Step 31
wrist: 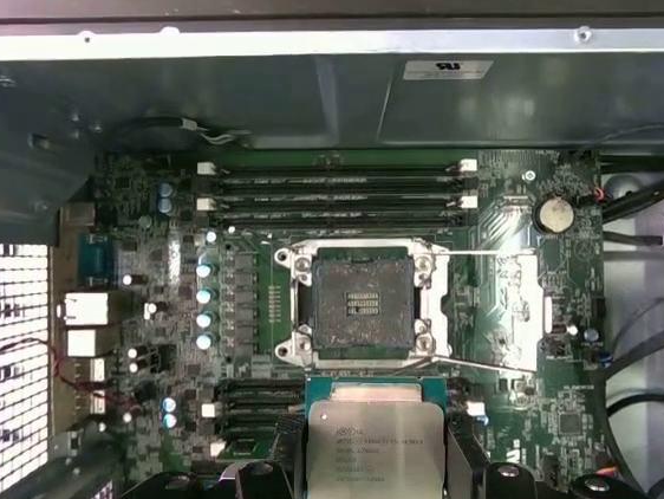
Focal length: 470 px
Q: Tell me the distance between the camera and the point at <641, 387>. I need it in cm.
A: It's 28.1 cm away.
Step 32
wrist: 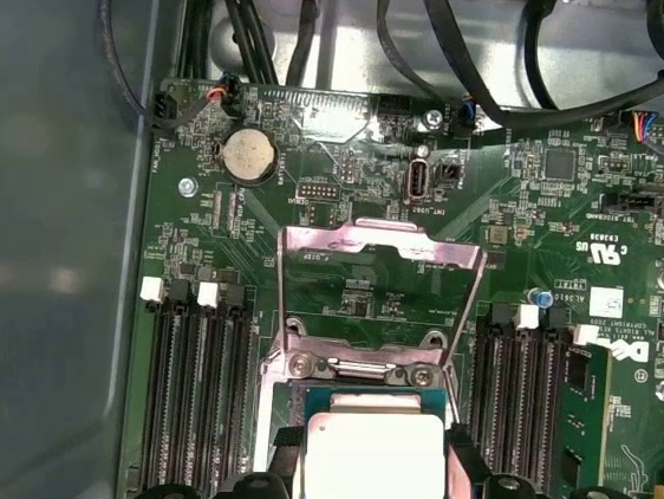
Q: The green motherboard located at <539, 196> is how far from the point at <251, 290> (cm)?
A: I get 12.0 cm.
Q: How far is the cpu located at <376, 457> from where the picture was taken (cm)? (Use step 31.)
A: Around 14.6 cm.
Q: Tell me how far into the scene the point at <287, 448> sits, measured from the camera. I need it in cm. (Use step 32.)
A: That's 13.2 cm.
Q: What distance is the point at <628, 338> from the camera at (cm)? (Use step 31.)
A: Its depth is about 28.3 cm.
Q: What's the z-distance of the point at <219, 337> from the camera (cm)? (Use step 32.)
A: Looks like 18.2 cm.
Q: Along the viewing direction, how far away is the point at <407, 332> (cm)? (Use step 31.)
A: It's roughly 27.0 cm from the lens.
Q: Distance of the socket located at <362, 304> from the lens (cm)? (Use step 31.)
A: Around 27.3 cm.
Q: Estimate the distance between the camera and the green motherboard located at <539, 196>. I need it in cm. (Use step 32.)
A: About 18.3 cm from the camera.
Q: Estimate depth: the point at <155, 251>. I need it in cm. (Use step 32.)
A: The camera is 18.7 cm from the point at <155, 251>.
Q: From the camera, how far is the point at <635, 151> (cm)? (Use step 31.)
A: Around 28.4 cm.
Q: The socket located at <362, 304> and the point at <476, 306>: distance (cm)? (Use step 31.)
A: About 6.7 cm apart.
